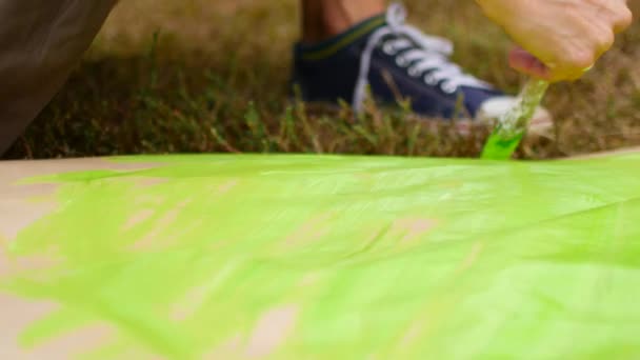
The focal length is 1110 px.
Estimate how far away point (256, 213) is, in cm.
89.8
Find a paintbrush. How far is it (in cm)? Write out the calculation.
Position in the image: (515, 122)
Opposite edges: (491, 159), (542, 80)
Size in pixels = sqrt((542 - 491)^2 + (159 - 80)^2) = 94 px
Physical size: about 9.5 cm
Distance from the camera = focal length * physical size / size in pixels = 1110 * 9.5 / 94 = 112.2 cm
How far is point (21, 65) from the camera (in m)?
0.96
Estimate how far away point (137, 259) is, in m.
0.84
